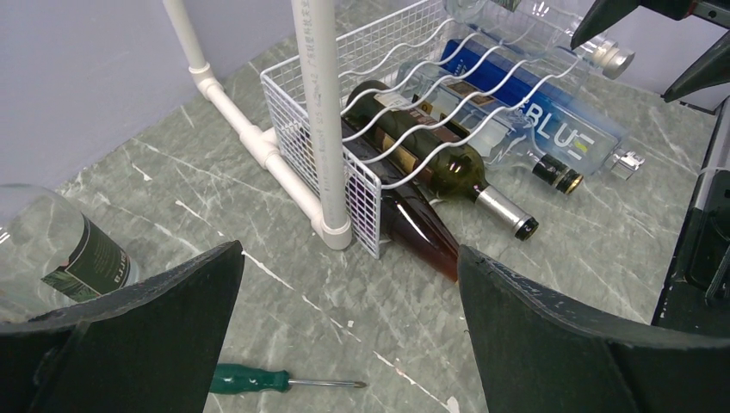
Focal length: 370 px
Would a depth camera at this viewpoint give the white pipe near (312, 17) a greater depth reading than the green screwdriver near (237, 379)?
no

Is the silver cap near (627, 161)'s pixel column index in the image higher than the green screwdriver near (237, 379)'s?
yes

To touch the white pipe near (312, 17), would the camera have to travel farther than the silver cap near (627, 161) is from it?
no

Suppose a gust pushed the green screwdriver near (237, 379) rightward in the camera's view. Would that bring it nearer to the silver cap near (627, 161) side to side?
yes

